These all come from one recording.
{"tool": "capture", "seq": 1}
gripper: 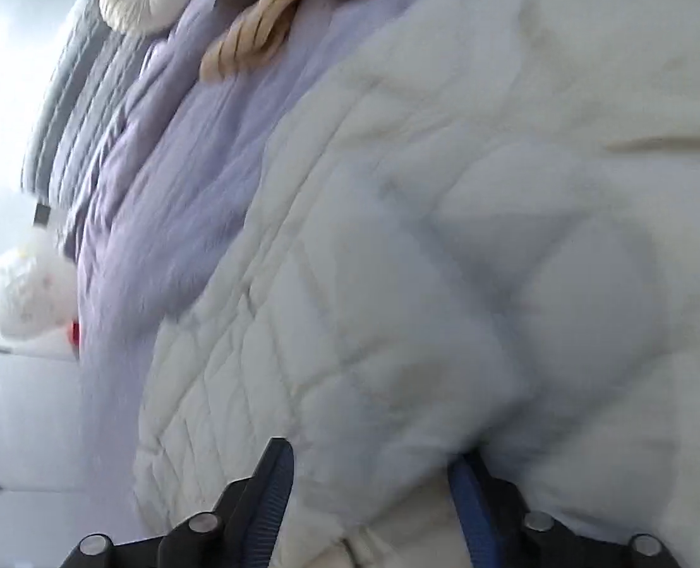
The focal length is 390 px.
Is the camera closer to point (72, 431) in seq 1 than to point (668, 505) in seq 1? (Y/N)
N
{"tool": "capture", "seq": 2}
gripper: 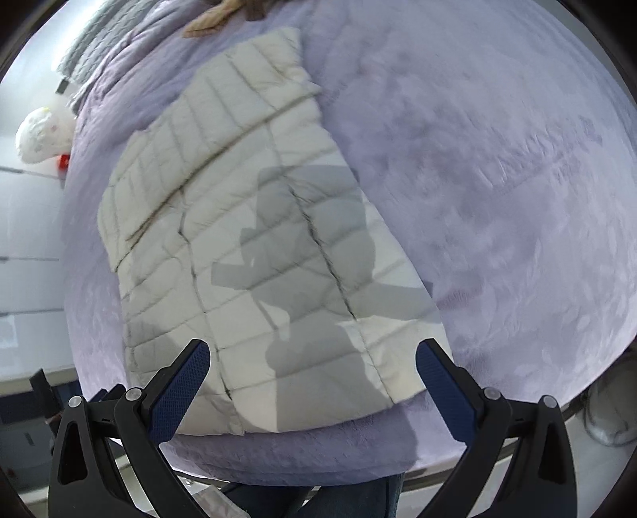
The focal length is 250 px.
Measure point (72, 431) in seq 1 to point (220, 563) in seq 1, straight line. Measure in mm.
Close to 2292 millimetres.
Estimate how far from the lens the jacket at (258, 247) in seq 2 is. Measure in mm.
That's 264 millimetres.
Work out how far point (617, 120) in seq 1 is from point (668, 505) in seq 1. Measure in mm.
I get 132 millimetres.
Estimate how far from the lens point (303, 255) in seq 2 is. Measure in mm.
It's roughly 247 millimetres from the lens.
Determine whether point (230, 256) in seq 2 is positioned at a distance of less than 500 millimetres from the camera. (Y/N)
Y
